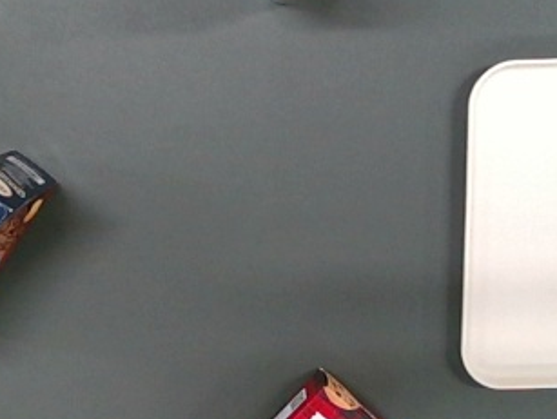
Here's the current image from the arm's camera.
Range to pixel (547, 100)?
Answer: 56.6 cm
Pixel (429, 356) is how far from the camera?
Answer: 59.6 cm
Can you tell how far pixel (33, 29) is from the camera?
Answer: 53.5 cm
What distance separates pixel (508, 283) from pixel (547, 100)?
Answer: 14.8 cm
